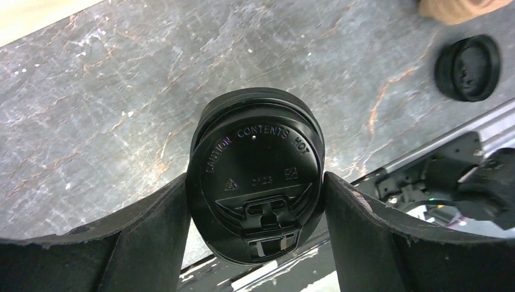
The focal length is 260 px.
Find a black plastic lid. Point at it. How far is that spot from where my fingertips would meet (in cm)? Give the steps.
Where the fingertips would meet: pixel (258, 179), depth ~ 14.9 cm
Black plastic lid: pixel (467, 71), depth ~ 37.8 cm
Ahead = object depth - fingertip depth = 37.8 - 14.9 = 22.9 cm
Right of the fingertips ~ 30.2 cm
Down from the fingertips ~ -12.8 cm
Straight-line distance = sqrt(ahead**2 + right**2 + down**2) = sqrt(22.9**2 + 30.2**2 + (-12.8)**2) = 40.0 cm
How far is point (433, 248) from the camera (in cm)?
5.4
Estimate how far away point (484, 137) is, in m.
0.439
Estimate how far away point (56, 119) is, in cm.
28.8
